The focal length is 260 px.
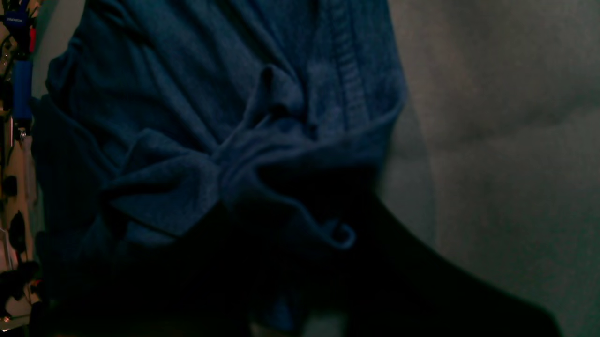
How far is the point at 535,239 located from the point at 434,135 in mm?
44

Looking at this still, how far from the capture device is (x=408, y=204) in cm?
9.4

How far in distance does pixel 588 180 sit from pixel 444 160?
3.7 centimetres

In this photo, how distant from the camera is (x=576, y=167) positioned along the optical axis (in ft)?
0.238

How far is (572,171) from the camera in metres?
0.073

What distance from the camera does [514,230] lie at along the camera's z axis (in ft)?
0.263

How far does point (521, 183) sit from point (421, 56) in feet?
0.177

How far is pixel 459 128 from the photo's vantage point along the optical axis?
8.8 centimetres

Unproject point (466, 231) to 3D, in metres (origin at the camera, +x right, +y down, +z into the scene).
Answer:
(0.057, 0.022, 0.087)

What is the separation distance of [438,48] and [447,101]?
2.0 centimetres

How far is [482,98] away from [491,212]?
0.038 metres

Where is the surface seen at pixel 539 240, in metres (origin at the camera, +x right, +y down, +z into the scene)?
(0.073, 0.022, 0.077)

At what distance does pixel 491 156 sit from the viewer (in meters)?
0.083

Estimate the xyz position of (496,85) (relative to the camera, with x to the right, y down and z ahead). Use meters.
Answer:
(0.064, -0.027, 0.082)

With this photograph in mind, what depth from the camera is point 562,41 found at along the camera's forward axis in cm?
7.4

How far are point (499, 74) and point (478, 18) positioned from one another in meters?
0.021

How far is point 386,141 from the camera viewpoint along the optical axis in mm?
91

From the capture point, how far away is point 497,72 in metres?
0.082
